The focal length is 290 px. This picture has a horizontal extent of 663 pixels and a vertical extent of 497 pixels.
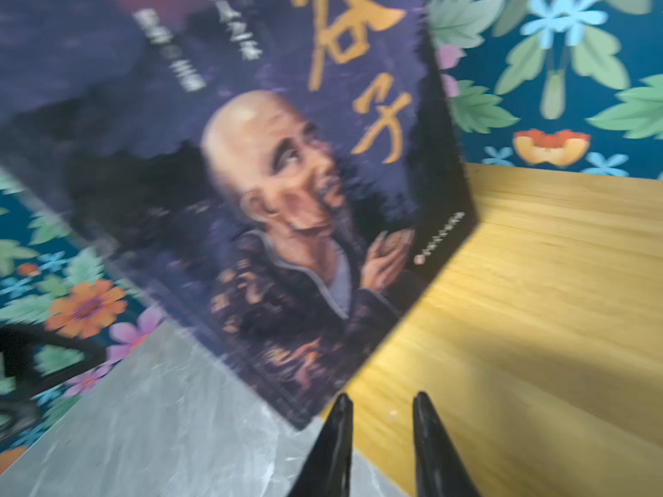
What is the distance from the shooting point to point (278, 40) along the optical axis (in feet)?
0.353

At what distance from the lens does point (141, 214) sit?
10.2 centimetres

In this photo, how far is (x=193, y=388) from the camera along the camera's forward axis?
1.550ft

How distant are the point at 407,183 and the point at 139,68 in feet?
0.358

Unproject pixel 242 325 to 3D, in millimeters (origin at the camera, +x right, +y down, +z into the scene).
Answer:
(-33, 28, 124)

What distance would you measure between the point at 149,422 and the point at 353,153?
0.503 m

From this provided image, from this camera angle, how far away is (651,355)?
97mm

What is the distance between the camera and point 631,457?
85mm

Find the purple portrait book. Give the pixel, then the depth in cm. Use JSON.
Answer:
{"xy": [259, 192], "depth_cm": 11.6}

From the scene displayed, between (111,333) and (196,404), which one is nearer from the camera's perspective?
(196,404)

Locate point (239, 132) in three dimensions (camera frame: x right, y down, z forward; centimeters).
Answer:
(-3.1, -3.9, 10.9)

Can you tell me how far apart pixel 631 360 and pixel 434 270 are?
9.1 centimetres

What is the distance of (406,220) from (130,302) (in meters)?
0.664

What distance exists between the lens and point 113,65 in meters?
0.093

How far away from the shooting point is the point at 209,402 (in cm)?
44.4

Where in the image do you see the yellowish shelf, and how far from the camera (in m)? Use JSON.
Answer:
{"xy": [597, 304], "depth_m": 0.117}

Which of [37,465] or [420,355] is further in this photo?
[37,465]

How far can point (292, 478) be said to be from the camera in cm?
8.4

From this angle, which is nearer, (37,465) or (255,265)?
(255,265)
